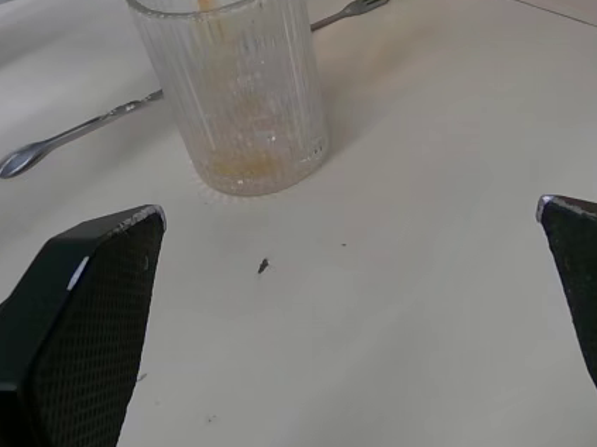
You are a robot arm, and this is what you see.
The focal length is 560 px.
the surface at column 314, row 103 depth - 23.9 cm
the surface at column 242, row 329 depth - 20.9 cm
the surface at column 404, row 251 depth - 22.0 cm
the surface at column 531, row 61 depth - 28.3 cm
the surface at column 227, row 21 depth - 18.7 cm
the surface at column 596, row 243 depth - 8.5 cm
